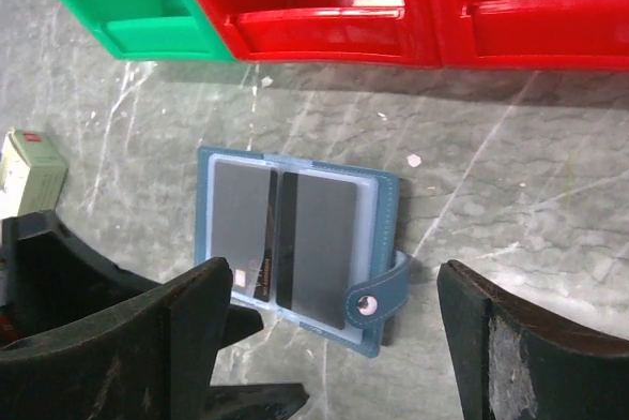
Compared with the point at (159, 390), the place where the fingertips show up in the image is higher.
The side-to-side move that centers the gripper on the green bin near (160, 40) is 11.4 centimeters left.
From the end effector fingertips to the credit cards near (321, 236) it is 9.5 centimeters.
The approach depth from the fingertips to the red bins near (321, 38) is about 10.7 centimeters.
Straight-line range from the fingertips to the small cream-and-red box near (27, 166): 37.7 centimeters.
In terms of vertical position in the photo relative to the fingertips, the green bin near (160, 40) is further up.
